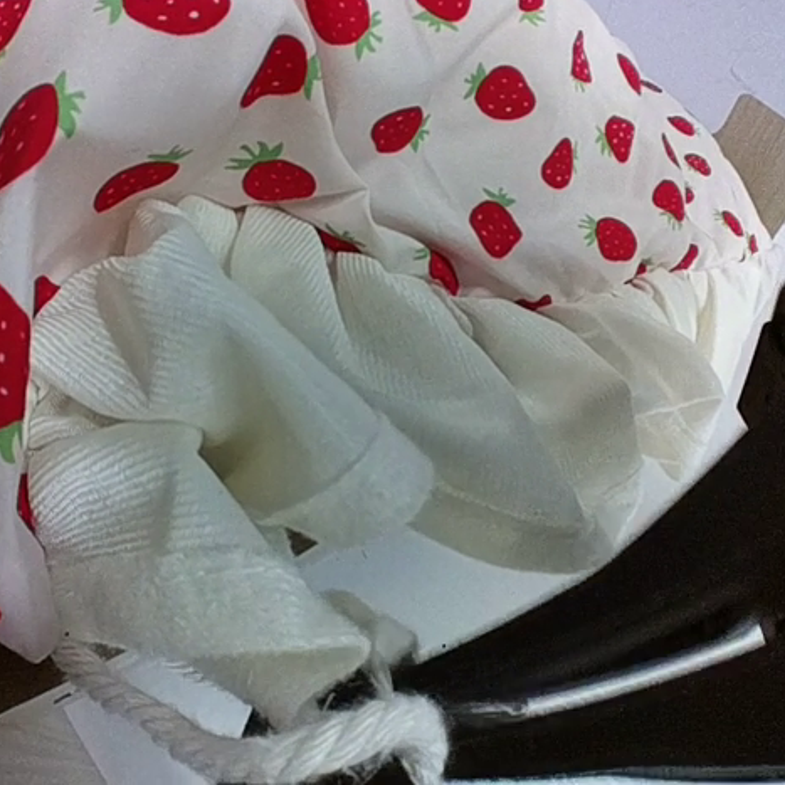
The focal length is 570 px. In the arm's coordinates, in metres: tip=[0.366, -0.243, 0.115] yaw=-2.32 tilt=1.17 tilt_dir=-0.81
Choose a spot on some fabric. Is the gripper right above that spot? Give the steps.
Fabric: pixel (466, 136)
Going straight down, the gripper lands at: (320, 667)
Error right in the picture: about 0.033 m
Error up in the picture: about 0.116 m
Picture right, in the arm's axes = (cos(yaw), sin(yaw)) = (cos(-2.32), sin(-2.32)) = (-0.681, -0.732)
Picture up, in the arm's axes = (-sin(yaw), cos(yaw)) = (0.732, -0.681)
Move = error right * picture right + error up * picture up = 0.033 * (-0.681, -0.732) + 0.116 * (0.732, -0.681) = (0.062, -0.103) m
Goal = tip + move = (0.366, -0.243) + (0.062, -0.103) = (0.428, -0.346) m
Length of the move = sqrt(0.062^2 + (-0.103)^2) = 0.120 m
Lined up (within 0.02 m)? 0.120 >= 0.02, so no
